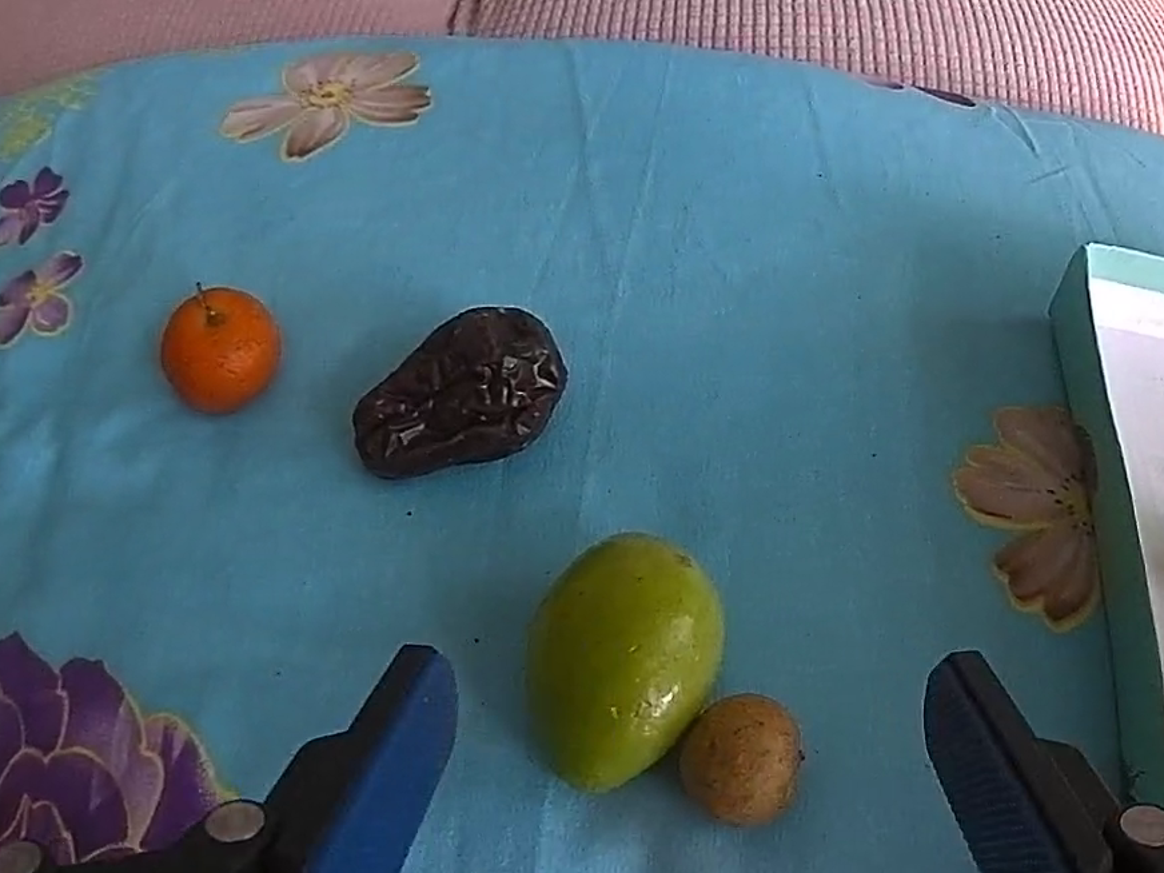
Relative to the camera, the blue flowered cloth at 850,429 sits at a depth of 21.6 centimeters.
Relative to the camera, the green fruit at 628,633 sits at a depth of 14.8 centimeters.
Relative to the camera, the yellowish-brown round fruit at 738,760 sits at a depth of 14.3 centimeters.
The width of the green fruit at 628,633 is 4.7 centimeters.
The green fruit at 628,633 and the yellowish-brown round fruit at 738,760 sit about 3.2 centimeters from each other.
